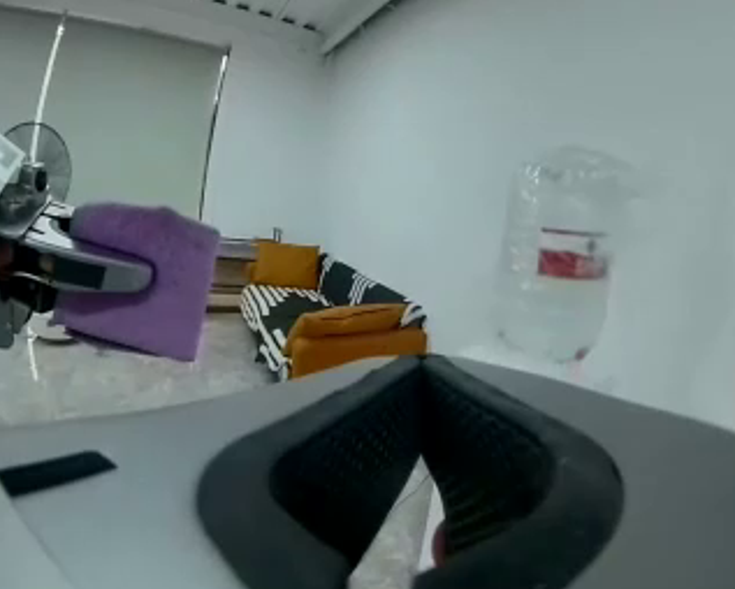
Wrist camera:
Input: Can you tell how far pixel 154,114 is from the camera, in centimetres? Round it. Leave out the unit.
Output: 282
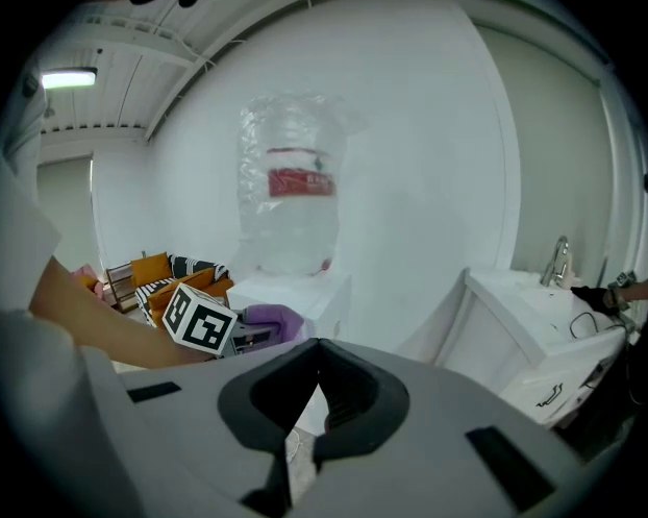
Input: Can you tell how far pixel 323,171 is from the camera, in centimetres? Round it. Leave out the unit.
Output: 32
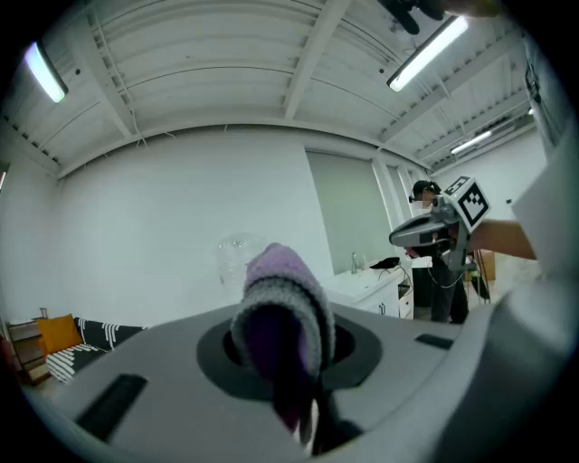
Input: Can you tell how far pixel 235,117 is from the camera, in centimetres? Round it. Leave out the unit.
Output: 120
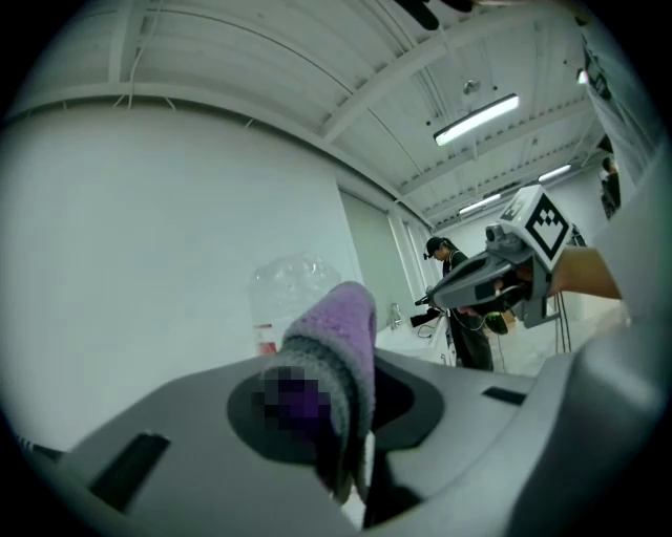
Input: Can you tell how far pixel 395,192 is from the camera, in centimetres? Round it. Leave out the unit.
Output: 251
